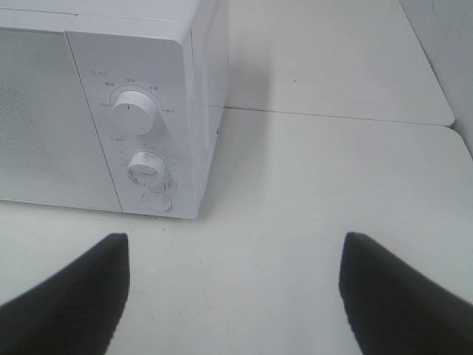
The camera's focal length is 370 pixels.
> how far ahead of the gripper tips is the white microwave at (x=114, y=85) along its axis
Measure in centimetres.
About 22.4 cm.
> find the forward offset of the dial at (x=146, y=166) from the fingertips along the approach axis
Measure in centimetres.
About 24.2 cm, forward only.
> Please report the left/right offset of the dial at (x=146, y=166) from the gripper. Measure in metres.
0.084 m to the left, approximately.
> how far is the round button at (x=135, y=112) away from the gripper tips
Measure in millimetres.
Close to 229 mm.
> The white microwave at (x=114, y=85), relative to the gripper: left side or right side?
I'm going with left.
